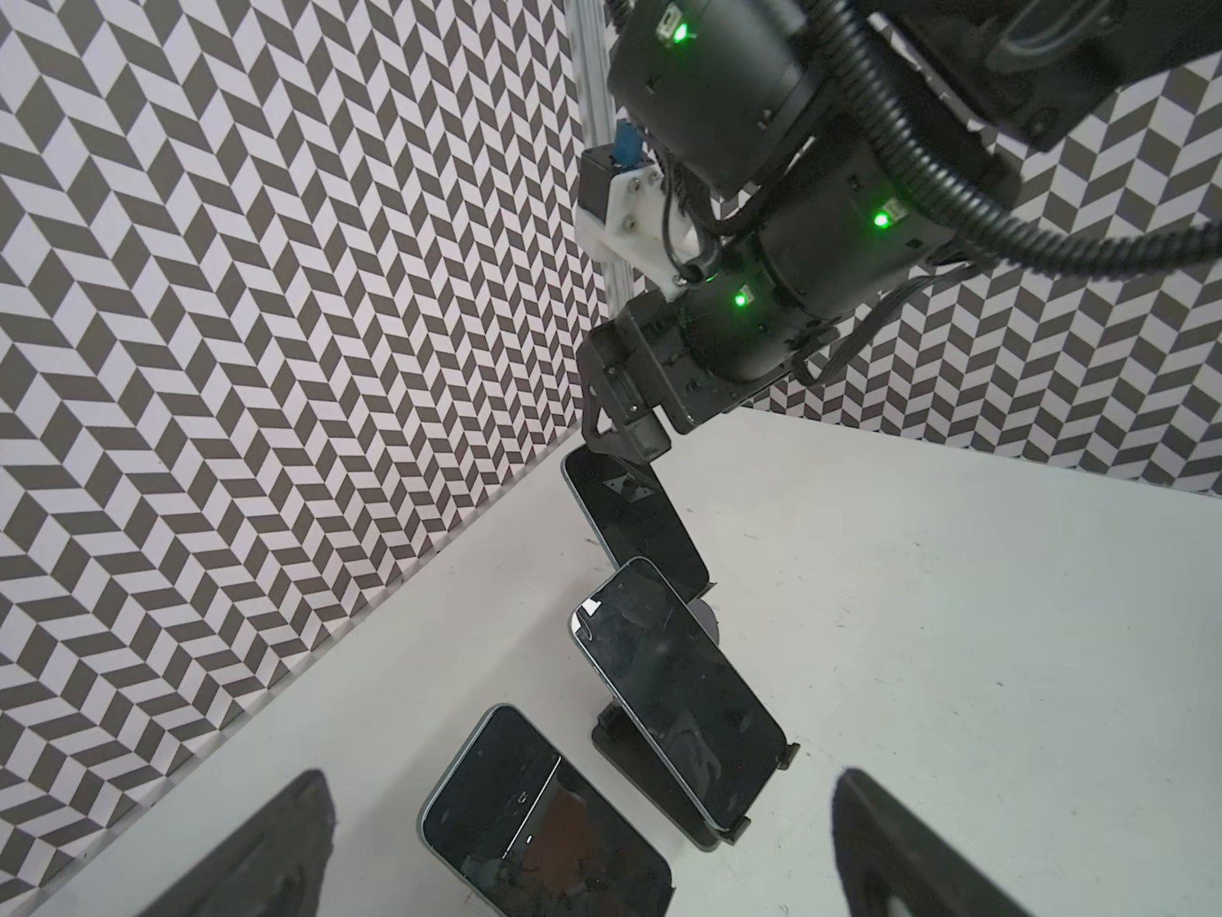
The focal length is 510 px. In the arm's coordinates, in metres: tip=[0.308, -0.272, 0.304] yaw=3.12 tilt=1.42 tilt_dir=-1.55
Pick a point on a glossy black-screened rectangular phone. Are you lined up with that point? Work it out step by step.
Glossy black-screened rectangular phone: pixel (635, 520)
Where the gripper would land if lowered straight down: below the picture
Gap right in the picture ≈ 0.022 m
Gap up in the picture ≈ 0.282 m
Picture right, in the arm's axes = (cos(yaw), sin(yaw)) = (cos(3.12), sin(3.12)) = (-1.000, 0.022)
Picture up, in the arm's axes = (-sin(yaw), cos(yaw)) = (-0.022, -1.000)
Move = gap right * picture right + gap up * picture up = 0.022 * (-1.000, 0.022) + 0.282 * (-0.022, -1.000) = (-0.028, -0.282) m
Goal = tip + move = (0.308, -0.272) + (-0.028, -0.282) = (0.280, -0.554) m
Distance to move = sqrt((-0.028)^2 + (-0.282)^2) = 0.283 m
Lined up (within 0.02 m)? 0.283 >= 0.02, so no
